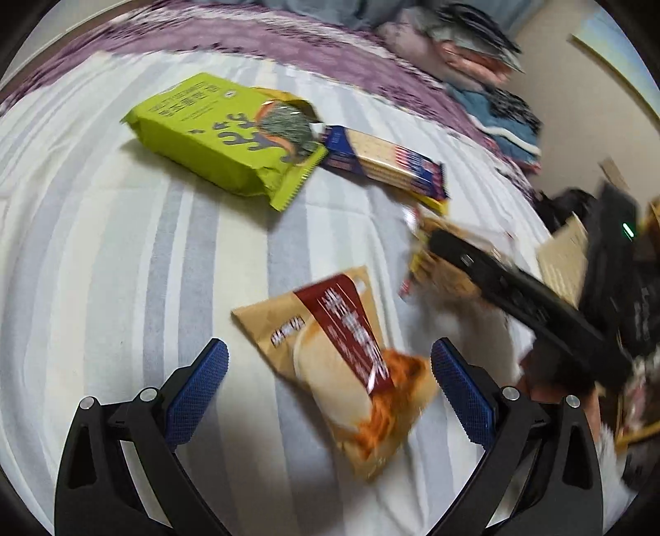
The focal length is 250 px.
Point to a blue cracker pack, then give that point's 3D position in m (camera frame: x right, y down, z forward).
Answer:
(387,161), at (0.050, -0.091, 0.193)

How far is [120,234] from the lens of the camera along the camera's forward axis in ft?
0.376

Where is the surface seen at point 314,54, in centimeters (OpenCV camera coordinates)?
(-3.7, -61.1, 52.3)

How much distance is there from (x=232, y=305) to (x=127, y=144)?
16.3 cm

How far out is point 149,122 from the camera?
0.112 metres

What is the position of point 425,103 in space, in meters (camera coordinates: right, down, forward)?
(0.330, -0.564, 0.675)

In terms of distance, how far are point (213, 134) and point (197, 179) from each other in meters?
0.036

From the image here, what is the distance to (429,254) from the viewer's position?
0.171 m

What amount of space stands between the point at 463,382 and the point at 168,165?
0.210 m

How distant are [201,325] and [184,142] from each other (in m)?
0.107

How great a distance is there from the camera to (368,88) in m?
0.531

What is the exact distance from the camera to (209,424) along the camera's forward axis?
9.8 cm

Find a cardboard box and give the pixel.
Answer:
(565, 255)

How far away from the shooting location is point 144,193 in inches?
5.11

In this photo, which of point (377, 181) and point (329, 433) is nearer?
point (329, 433)

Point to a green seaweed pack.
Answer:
(231, 136)

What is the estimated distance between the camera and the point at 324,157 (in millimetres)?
192

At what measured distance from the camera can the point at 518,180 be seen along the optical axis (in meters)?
0.814

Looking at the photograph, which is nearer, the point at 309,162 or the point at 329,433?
the point at 329,433

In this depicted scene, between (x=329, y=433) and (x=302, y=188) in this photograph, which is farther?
(x=302, y=188)
